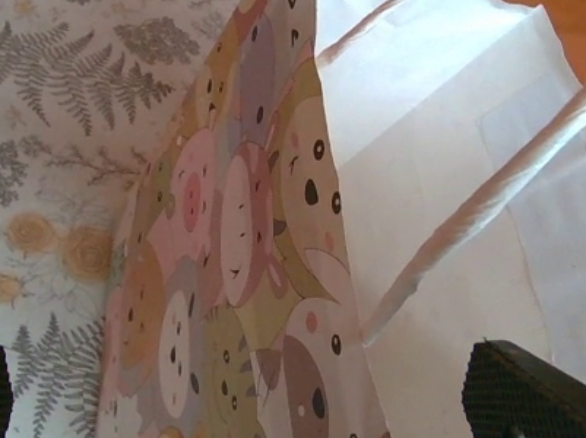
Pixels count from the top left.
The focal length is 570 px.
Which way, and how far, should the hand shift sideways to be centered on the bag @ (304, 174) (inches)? Right: 0.7 inches
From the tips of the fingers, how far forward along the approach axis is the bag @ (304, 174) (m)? 0.063 metres
